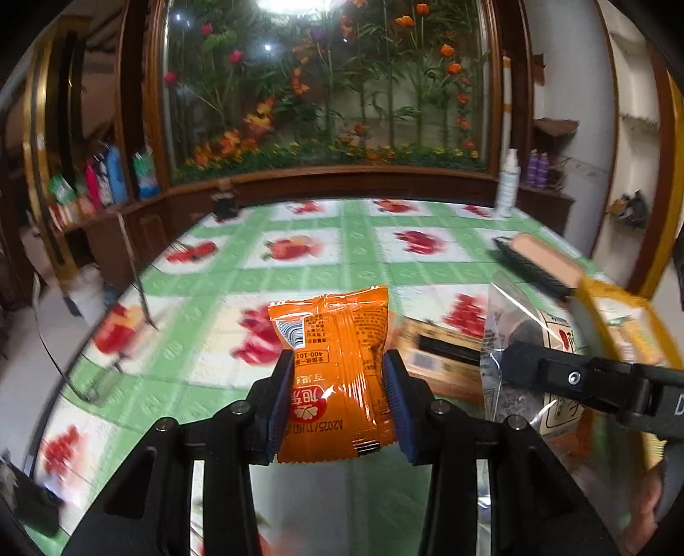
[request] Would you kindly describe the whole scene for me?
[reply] A black gripper reaches in from the bottom of the view, with a shiny orange packet between its fingers. Beyond it is a table with a green and white cover printed with red fruit, with a few packages and a white bottle on it. At the back is a large wood-framed panel showing flowers and green stems, with colourful bottles on a ledge to the left.
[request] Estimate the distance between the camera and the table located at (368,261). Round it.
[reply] 36 centimetres
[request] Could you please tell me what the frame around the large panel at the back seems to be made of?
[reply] Brown wood
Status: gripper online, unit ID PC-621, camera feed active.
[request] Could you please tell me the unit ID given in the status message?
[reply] PC-621
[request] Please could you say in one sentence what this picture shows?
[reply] A black gripper is at an orange packet above a fruit-patterned table in a room with a large framed floral panel at the back.
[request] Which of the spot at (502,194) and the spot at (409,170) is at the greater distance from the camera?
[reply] The spot at (409,170)
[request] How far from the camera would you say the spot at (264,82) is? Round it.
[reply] 93 centimetres
